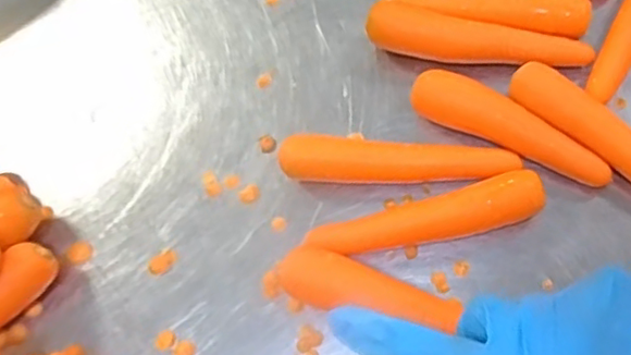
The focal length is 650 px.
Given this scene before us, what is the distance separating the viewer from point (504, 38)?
1.820ft

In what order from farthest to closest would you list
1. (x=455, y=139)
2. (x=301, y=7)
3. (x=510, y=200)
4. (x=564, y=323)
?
(x=301, y=7)
(x=455, y=139)
(x=510, y=200)
(x=564, y=323)

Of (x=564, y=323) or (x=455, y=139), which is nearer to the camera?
(x=564, y=323)

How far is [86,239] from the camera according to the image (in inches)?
23.91

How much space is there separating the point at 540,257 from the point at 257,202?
0.25 m

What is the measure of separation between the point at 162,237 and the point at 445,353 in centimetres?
37.4

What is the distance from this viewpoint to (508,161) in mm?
527

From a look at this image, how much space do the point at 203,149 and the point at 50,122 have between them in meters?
0.15

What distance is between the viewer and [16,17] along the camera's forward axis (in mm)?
734

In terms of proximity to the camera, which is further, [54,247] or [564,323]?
[54,247]

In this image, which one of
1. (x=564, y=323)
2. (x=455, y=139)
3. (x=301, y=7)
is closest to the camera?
(x=564, y=323)

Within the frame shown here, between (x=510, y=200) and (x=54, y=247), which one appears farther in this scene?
(x=54, y=247)

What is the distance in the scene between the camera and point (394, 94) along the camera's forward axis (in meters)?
0.59

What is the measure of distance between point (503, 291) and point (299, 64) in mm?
280

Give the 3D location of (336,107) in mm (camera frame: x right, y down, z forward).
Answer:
(23, -65, 602)

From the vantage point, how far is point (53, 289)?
0.59m

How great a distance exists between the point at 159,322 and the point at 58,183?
6.40 inches

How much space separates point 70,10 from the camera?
0.71 m

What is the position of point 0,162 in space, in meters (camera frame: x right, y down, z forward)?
(-0.269, -0.016, 0.658)

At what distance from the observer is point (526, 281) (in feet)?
1.68

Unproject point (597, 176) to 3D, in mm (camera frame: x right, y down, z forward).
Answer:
(233, 1, 504)

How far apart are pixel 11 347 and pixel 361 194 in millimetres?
294

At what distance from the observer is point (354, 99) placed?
1.969 feet
